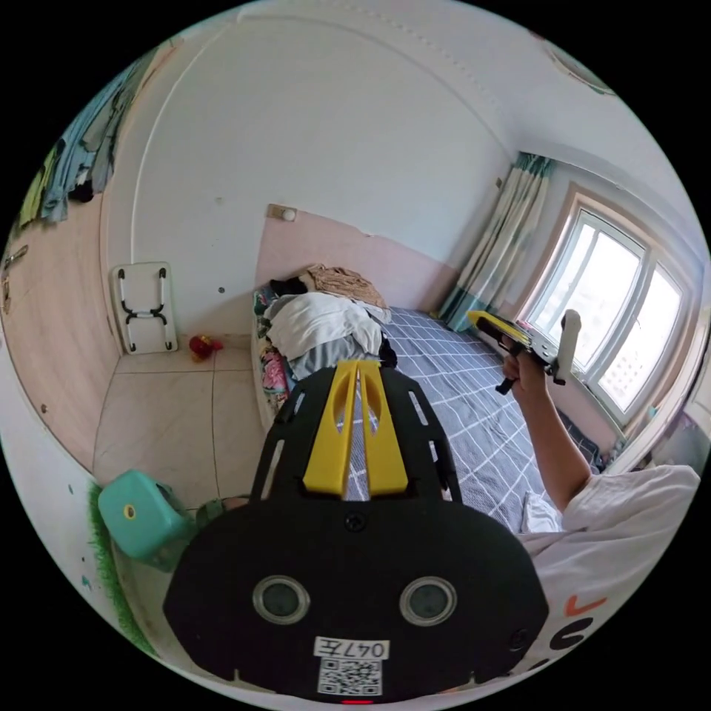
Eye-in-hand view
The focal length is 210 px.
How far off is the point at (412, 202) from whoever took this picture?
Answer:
1.38 m
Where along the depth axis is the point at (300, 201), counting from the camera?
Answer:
1.08 m
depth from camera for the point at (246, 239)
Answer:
1.10 m
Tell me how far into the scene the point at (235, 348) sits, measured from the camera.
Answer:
1.53 m
